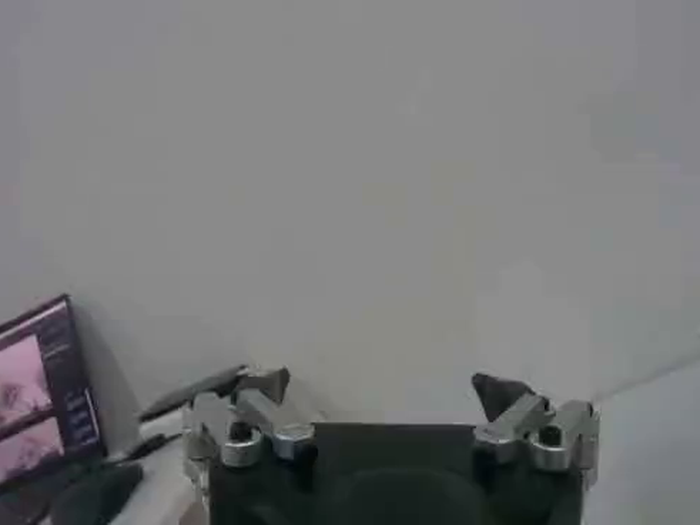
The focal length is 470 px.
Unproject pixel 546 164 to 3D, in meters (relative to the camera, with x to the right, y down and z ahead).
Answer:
(0.249, -0.123, 0.588)

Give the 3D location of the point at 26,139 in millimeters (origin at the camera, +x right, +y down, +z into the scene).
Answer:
(-489, -186, 715)

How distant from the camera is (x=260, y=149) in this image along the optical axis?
65.3 cm

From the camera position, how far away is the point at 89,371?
72.0cm

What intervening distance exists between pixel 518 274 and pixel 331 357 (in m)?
0.29

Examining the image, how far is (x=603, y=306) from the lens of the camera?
0.61 meters

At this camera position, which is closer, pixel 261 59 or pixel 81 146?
pixel 261 59

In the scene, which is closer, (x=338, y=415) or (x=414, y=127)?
(x=414, y=127)

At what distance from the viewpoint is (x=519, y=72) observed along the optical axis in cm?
57.3

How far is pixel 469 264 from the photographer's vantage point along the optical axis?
24.78 inches

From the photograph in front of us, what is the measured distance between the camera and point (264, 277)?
68.7 centimetres

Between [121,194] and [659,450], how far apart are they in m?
0.77

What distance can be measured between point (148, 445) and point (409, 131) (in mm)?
533

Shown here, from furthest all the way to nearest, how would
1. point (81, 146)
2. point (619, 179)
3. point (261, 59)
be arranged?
point (81, 146) > point (261, 59) > point (619, 179)

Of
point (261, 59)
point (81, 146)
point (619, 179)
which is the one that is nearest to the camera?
point (619, 179)

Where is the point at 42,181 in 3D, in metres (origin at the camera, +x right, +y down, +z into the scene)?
(-0.470, -0.123, 0.723)

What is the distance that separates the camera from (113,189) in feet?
2.31

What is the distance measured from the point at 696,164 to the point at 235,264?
613mm

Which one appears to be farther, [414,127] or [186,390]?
[186,390]

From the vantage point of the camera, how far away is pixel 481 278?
630 millimetres

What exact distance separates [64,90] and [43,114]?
0.170ft

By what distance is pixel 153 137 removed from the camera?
26.73 inches

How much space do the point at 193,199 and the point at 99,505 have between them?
401 millimetres
